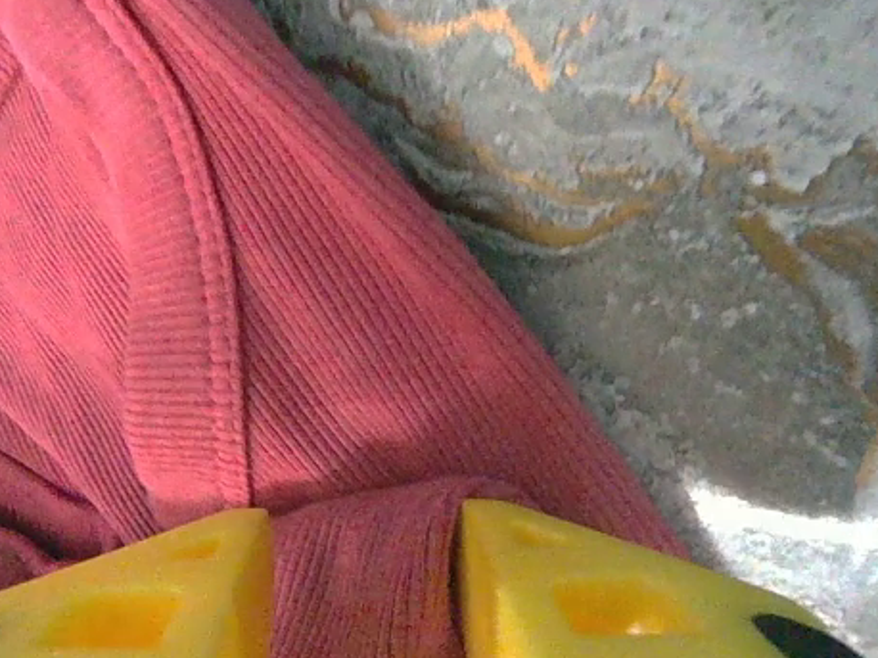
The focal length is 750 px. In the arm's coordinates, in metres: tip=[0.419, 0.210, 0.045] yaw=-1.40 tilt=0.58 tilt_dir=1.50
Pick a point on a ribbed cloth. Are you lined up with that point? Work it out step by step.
Ribbed cloth: pixel (23, 284)
Where the gripper would land: (365, 539)
Error right in the picture ≈ -0.097 m
Error up in the picture ≈ 0.011 m
Picture right, in the arm's axes = (cos(yaw), sin(yaw)) = (cos(-1.40), sin(-1.40)) = (0.170, -0.985)
Picture up, in the arm's axes = (-sin(yaw), cos(yaw)) = (0.985, 0.170)
Move = error right × picture right + error up × picture up = -0.097 × (0.170, -0.985) + 0.011 × (0.985, 0.170) = (-0.006, 0.097) m
New position = tip + move = (0.419, 0.210) + (-0.006, 0.097) = (0.413, 0.307) m
Distance to move = √((-0.006)² + 0.097²) = 0.097 m
Lined up (within 0.02 m)? 0.097 ≥ 0.02, so no
